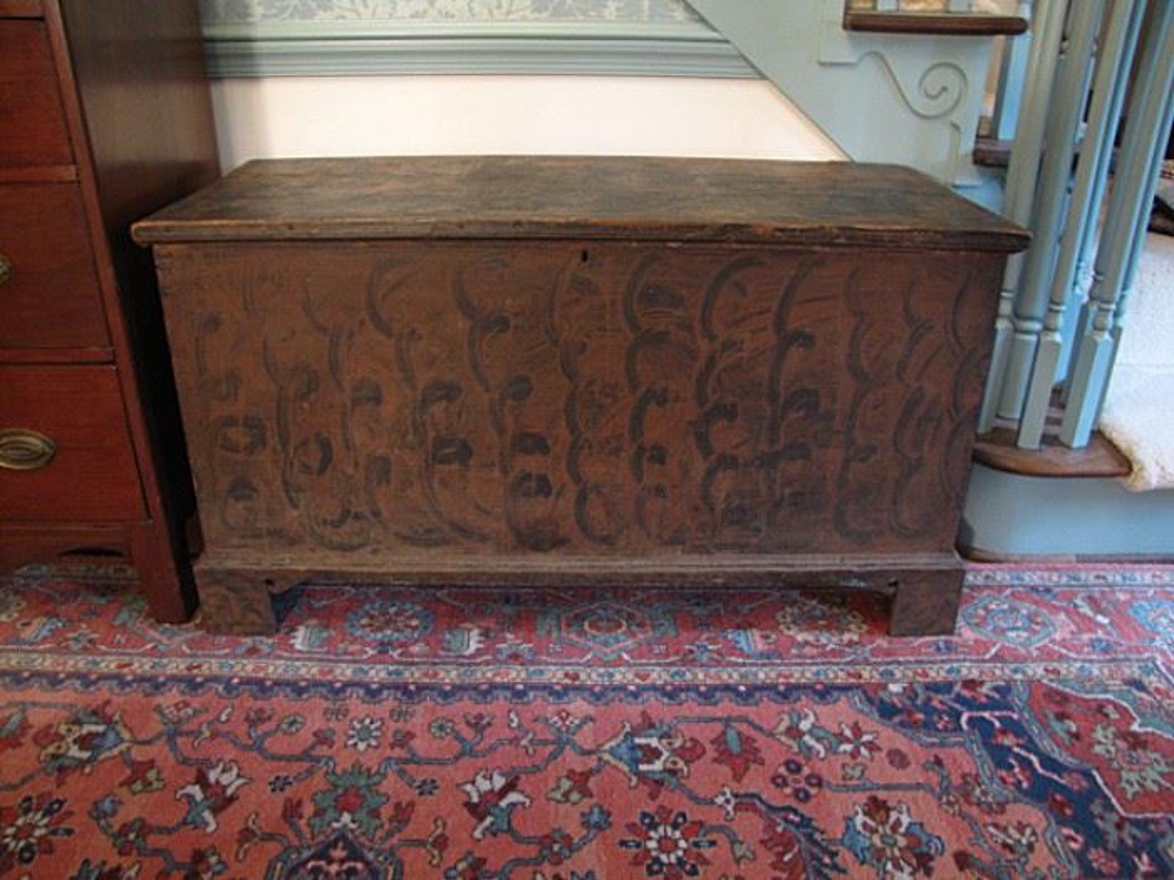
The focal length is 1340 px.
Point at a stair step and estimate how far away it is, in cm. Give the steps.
Pixel: (935, 22)
Endpoints: (844, 19), (1027, 25)
Apparent size = √((1027 - 844)² + (25 - 19)²) = 183 px
Physical size ≈ 28.9 cm
Depth = focal length · physical size / apparent size = 1340 · 28.9 / 183 = 211.6 cm
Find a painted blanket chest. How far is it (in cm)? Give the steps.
Pixel: (577, 372)
Endpoints: (175, 366), (980, 379)
Apparent size = √((980 - 175)² + (379 - 366)²) = 805 px
Physical size ≈ 114.5 cm
Depth = focal length · physical size / apparent size = 1340 · 114.5 / 805 = 190.6 cm
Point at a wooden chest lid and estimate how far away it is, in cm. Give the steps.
Pixel: (584, 203)
Endpoints: (141, 223), (1027, 237)
Apparent size = √((1027 - 141)² + (237 - 223)²) = 886 px
Physical size ≈ 124.9 cm
Depth = focal length · physical size / apparent size = 1340 · 124.9 / 886 = 188.9 cm
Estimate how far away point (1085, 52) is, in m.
2.03
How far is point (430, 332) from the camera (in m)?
1.87
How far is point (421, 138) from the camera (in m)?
2.27
